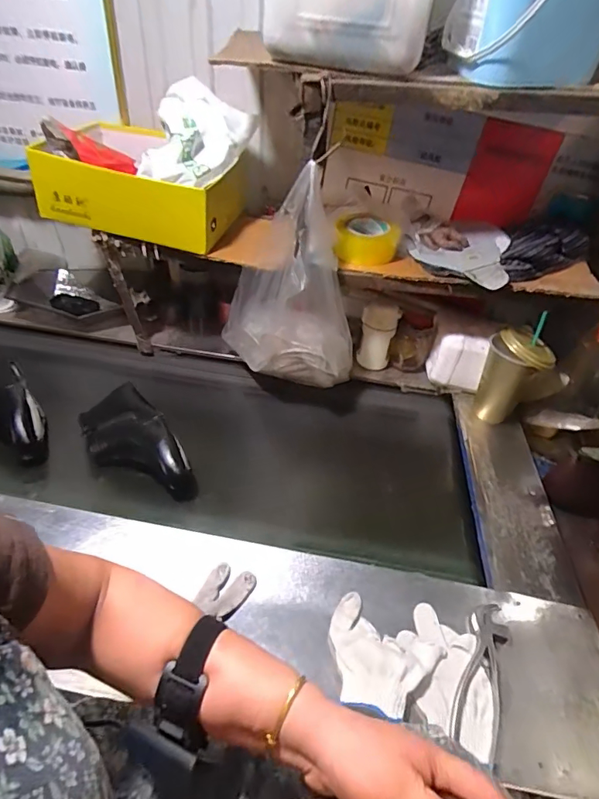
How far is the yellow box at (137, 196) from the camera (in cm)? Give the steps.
Opposite edges: (26, 156), (244, 207)
Real size ≈ 43.0 cm
Apparent size = sqrt((244 - 26)^2 + (207 - 156)^2) = 224 px
Focal length ≈ 470 px
Distance = focal length * real size / apparent size = 470 * 43.0 / 224 = 90.2 cm
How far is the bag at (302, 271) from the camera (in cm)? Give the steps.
Opposite edges: (307, 162), (346, 381)
Real size ≈ 41.8 cm
Apparent size = sqrt((346 - 307)^2 + (381 - 162)^2) = 222 px
Distance = focal length * real size / apparent size = 470 * 41.8 / 222 = 88.5 cm
